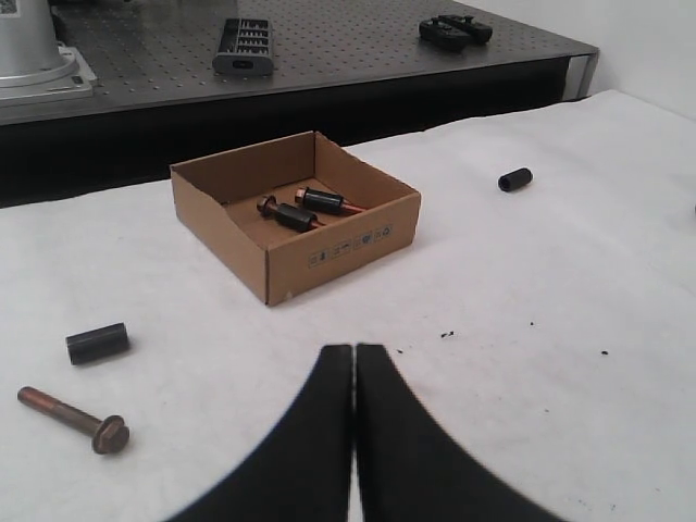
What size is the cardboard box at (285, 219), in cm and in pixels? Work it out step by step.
Real size ~ 17.8 cm
Endpoints: (200, 241), (412, 188)
Apparent size = sqrt((412 - 200)**2 + (241 - 188)**2) = 219 px
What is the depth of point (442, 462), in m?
0.072
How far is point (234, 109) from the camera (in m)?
0.573
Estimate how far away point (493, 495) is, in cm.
6.4
